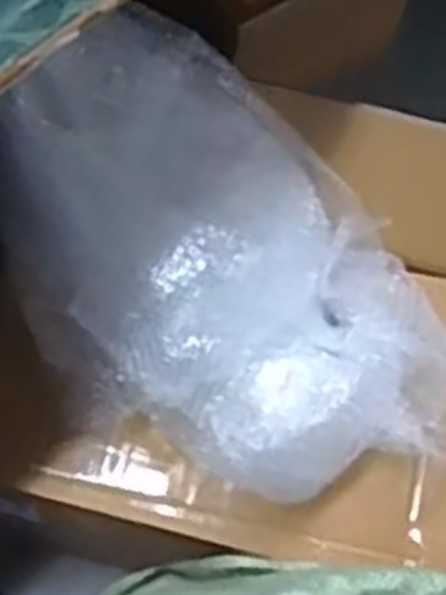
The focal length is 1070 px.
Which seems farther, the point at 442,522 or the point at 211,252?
the point at 442,522

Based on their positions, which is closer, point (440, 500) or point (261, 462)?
point (261, 462)

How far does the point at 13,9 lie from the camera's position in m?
0.53

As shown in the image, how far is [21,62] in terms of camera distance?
20.38 inches

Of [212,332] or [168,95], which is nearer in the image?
[212,332]

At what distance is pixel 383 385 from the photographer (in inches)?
35.65

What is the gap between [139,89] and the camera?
3.014 feet

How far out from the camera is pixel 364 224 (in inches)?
36.99

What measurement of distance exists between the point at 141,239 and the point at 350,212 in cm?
18.7

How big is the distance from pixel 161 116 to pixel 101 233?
0.384 ft

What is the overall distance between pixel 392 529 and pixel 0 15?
23.78 inches

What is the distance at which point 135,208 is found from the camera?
0.91 m

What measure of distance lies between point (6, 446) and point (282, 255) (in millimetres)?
295

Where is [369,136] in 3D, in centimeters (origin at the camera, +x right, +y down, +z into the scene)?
(13.1, -14.4, 96.1)

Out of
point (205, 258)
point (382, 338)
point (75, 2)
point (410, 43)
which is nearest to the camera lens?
point (75, 2)

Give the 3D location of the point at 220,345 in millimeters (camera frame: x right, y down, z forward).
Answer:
(-3, 38, 849)

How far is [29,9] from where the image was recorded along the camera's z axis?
0.53m

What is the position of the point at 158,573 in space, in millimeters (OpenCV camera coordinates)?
(-46, 195, 771)

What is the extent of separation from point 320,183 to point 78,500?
1.151ft

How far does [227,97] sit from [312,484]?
1.122 ft

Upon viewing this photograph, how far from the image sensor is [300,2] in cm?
121.9

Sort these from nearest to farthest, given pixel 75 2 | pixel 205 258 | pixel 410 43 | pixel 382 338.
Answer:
pixel 75 2 → pixel 205 258 → pixel 382 338 → pixel 410 43

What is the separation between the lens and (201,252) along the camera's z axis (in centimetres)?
83.2
